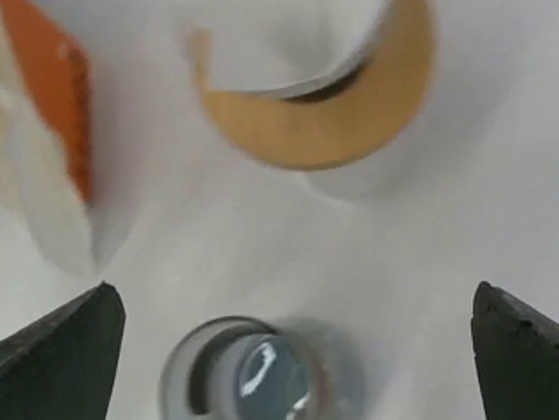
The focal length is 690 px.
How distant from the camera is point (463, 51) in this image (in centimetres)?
45.7

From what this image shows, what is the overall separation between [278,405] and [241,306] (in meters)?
0.158

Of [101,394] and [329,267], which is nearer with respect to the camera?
[101,394]

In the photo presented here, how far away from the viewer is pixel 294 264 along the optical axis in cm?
45.3

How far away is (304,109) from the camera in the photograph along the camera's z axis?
0.319 meters

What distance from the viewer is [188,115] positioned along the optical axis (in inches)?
19.56

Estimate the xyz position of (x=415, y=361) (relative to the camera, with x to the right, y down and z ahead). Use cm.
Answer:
(8.4, 9.3, 42.0)

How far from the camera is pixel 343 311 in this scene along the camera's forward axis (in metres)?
0.438

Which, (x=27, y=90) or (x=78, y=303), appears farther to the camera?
(x=27, y=90)

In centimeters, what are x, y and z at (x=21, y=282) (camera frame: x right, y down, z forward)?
(-18.3, 5.1, 50.0)

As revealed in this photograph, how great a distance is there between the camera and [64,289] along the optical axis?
1.608 feet

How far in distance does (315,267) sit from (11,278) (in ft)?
0.729

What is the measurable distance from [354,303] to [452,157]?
0.114 metres

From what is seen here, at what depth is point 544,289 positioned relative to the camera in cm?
41.0

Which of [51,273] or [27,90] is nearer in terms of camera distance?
[27,90]

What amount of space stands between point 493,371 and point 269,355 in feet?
0.623

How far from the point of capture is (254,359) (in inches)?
12.32

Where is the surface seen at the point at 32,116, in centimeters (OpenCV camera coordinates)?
(-14.4, -5.4, 40.9)

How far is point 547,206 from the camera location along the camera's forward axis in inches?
16.56

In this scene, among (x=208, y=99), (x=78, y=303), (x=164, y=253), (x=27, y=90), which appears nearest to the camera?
(x=78, y=303)

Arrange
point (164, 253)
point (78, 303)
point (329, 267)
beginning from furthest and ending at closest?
point (164, 253) > point (329, 267) > point (78, 303)

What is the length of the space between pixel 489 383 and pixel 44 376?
0.083 metres

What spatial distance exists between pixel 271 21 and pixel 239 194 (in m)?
0.203
